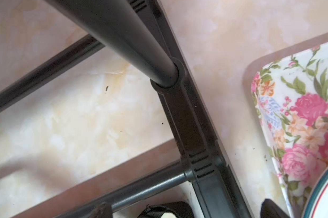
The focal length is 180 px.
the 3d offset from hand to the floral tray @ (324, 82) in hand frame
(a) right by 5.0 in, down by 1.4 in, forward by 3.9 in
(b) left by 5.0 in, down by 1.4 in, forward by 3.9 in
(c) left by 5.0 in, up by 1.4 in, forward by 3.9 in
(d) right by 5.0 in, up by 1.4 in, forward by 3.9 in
d
